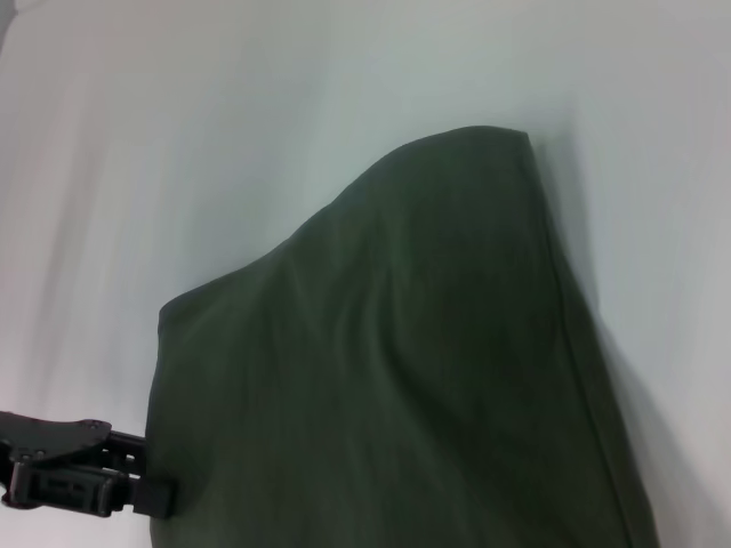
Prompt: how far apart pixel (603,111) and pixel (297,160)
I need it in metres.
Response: 0.198 m

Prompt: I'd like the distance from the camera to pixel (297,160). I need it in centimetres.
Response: 43.5 cm

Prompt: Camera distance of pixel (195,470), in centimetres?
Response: 36.1 cm

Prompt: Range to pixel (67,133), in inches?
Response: 26.6 in

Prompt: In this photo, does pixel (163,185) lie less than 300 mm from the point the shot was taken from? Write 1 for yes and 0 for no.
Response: 0

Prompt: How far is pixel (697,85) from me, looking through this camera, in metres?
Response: 0.278 m

